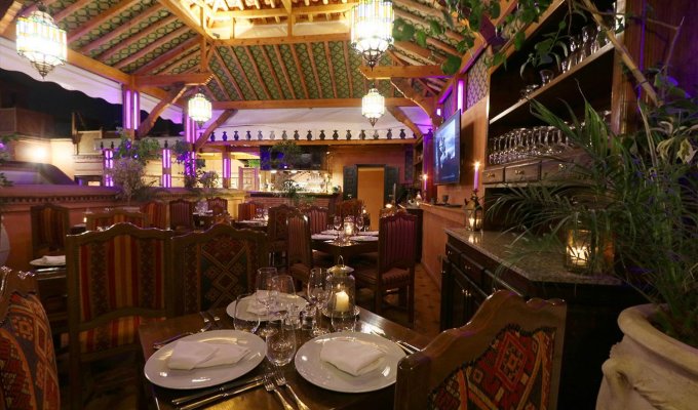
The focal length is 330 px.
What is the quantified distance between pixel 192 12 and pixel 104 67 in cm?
200

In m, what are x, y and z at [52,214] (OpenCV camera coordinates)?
(-2.98, 0.10, 3.32)

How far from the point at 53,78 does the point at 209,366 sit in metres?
7.14

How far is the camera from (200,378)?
858mm

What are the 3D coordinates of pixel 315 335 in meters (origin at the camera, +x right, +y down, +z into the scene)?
(-0.12, 0.45, 1.15)

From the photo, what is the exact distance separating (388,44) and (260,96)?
675 centimetres

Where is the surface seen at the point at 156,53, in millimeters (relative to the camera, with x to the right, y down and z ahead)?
(-4154, -3268, 7129)

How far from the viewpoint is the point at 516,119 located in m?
2.54

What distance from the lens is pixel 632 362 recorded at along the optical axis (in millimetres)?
807

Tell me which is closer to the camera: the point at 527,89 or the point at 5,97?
the point at 527,89

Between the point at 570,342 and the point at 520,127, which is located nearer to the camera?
the point at 570,342

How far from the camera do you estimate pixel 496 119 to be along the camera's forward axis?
2.51 meters

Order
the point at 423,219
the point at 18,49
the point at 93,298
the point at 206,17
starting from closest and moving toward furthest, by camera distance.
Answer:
1. the point at 93,298
2. the point at 18,49
3. the point at 423,219
4. the point at 206,17

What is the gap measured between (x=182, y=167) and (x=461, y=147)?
11.0 meters

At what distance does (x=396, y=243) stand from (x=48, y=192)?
4.18 metres

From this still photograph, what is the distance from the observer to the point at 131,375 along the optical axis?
1703mm

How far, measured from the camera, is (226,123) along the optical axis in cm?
1005

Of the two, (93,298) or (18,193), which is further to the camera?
(18,193)

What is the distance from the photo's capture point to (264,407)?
2.54ft

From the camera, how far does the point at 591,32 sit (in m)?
1.69

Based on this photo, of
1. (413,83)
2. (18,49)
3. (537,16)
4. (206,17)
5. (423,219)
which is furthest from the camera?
(413,83)

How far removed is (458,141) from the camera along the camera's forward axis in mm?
3996

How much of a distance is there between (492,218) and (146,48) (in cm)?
728
